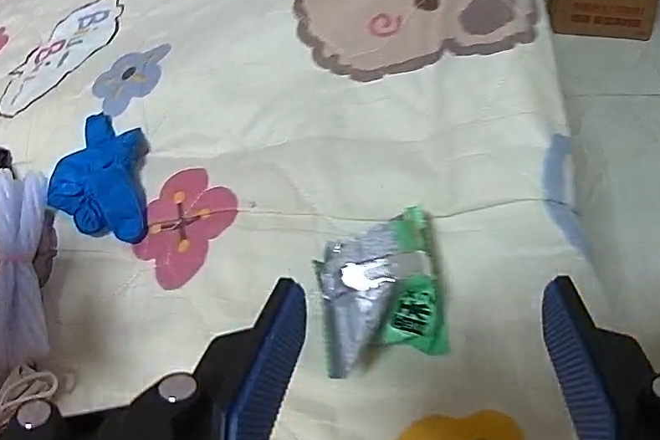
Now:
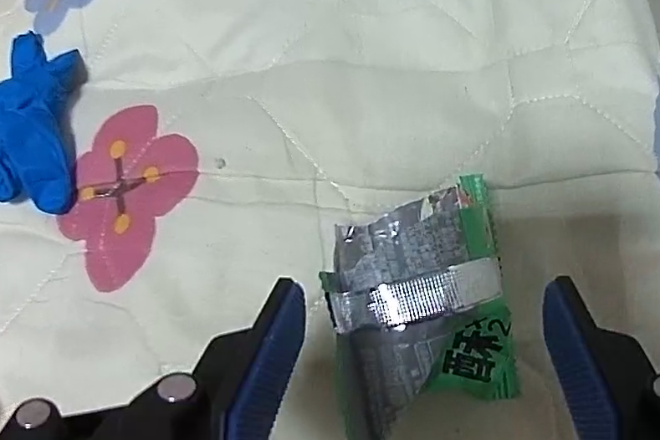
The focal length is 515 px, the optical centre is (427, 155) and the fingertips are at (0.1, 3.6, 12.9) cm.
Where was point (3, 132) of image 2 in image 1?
[91, 184]
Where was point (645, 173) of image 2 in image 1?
[536, 201]
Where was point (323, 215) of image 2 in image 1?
[319, 236]
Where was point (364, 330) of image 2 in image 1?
[339, 297]
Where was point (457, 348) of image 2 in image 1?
[401, 312]
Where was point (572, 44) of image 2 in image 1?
[488, 116]
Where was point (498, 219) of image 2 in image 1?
[436, 237]
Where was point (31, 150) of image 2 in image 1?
[113, 197]
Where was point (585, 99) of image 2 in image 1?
[496, 153]
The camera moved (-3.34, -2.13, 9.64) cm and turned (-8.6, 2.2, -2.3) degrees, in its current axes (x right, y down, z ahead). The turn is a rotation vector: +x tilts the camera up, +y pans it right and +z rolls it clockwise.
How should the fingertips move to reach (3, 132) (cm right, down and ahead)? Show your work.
In image 1: (91, 184)
Lens distortion: too large to triangulate
Depth ~ 18.1 cm
Right of the camera ~ -19.9 cm
Down from the camera ~ -1.1 cm
Offset = (right, down, depth) - fingertips = (-19.9, -1.1, 18.1) - (0.1, 3.6, 12.9) = (-20.0, -4.7, 5.2) cm
Between the fingers? no
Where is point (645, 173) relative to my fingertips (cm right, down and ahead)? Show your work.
In image 1: (536, 201)
Lens distortion: too large to triangulate
Depth ~ 18.2 cm
Right of the camera ~ 8.2 cm
Down from the camera ~ 0.7 cm
Offset = (right, down, depth) - fingertips = (8.2, 0.7, 18.2) - (0.1, 3.6, 12.9) = (8.1, -2.9, 5.3) cm
Between the fingers? no
